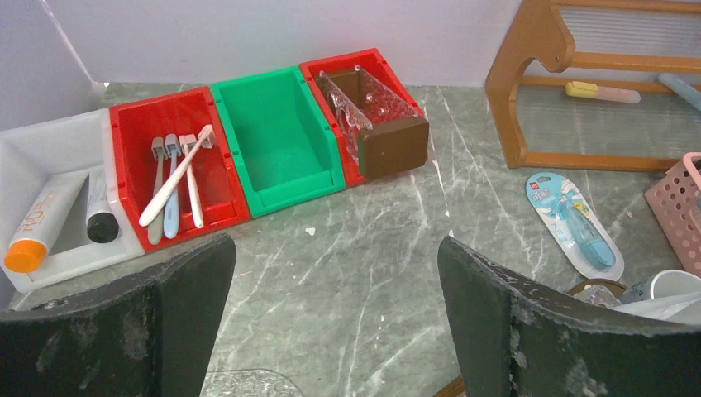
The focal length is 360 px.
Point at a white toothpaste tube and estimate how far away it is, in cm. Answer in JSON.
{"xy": [35, 237], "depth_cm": 35.1}
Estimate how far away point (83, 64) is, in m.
0.548
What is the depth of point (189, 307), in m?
0.108
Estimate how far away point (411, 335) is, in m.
0.386
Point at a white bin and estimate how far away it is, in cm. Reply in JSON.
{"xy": [64, 145], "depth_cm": 43.3}
